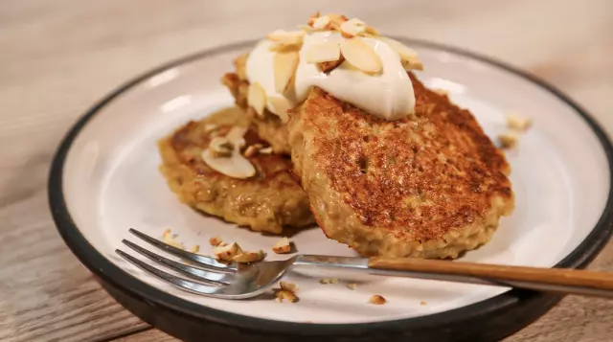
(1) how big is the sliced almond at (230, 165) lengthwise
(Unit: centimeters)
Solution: Approx. 2.1 cm.
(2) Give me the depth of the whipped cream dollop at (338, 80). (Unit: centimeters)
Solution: Approx. 32.0 cm.
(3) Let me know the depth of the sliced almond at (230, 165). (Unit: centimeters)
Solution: Approx. 34.2 cm.
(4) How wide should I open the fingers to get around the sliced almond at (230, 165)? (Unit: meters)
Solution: Approx. 0.010 m.
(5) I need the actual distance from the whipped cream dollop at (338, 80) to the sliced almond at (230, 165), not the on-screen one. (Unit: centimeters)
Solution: Approx. 5.5 cm.
